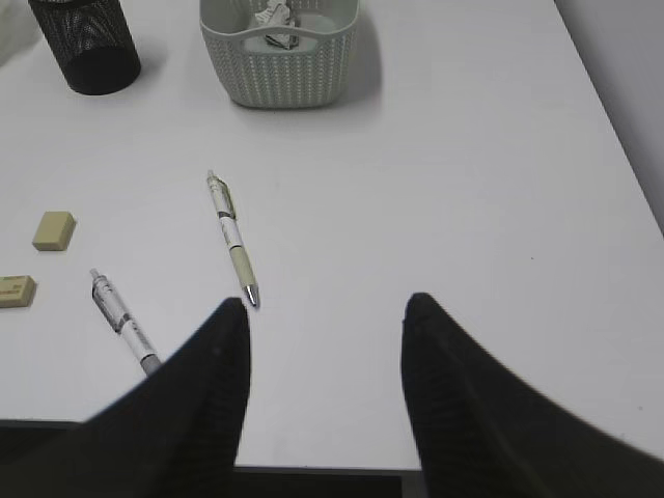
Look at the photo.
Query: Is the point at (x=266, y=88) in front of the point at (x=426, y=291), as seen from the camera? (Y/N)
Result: N.
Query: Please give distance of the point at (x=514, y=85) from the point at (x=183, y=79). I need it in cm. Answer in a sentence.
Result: The straight-line distance between the point at (x=514, y=85) and the point at (x=183, y=79) is 35.1 centimetres.
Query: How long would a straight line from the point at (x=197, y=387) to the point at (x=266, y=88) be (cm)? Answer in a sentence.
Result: The distance separating the point at (x=197, y=387) and the point at (x=266, y=88) is roughly 44.1 centimetres.
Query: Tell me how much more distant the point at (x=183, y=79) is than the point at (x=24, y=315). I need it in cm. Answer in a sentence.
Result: The point at (x=183, y=79) sits deeper in the scene than the point at (x=24, y=315), by 16.9 centimetres.
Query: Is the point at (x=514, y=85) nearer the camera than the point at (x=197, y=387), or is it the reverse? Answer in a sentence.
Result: Of the point at (x=514, y=85) and the point at (x=197, y=387), the shallower in depth is the point at (x=197, y=387).
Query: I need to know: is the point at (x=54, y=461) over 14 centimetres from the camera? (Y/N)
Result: N.
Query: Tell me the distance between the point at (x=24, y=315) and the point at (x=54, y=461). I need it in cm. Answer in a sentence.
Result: Taking depth into account, the point at (x=24, y=315) and the point at (x=54, y=461) are 37.3 centimetres apart.
